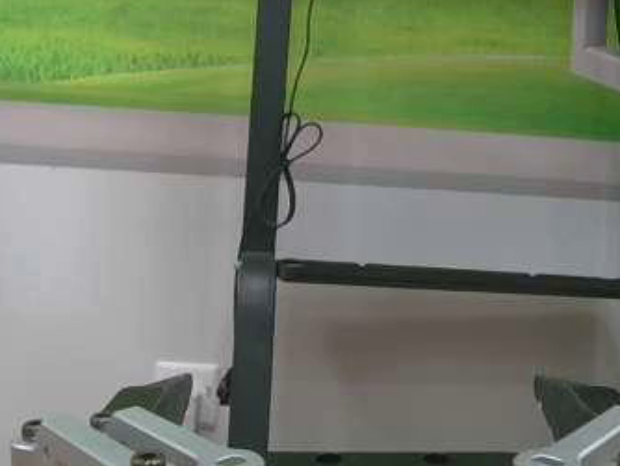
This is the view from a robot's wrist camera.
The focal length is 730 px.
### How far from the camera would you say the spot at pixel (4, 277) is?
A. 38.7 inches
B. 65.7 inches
A. 38.7 inches

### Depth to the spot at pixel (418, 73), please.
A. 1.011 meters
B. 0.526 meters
A. 1.011 meters

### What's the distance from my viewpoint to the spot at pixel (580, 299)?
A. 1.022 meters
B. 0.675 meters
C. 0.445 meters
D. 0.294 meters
A. 1.022 meters

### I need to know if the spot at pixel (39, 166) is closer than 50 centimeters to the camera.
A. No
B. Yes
A. No

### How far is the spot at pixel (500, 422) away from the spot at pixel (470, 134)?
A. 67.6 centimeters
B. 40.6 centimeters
B. 40.6 centimeters

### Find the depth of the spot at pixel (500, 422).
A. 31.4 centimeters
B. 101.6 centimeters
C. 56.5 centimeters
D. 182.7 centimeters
B. 101.6 centimeters

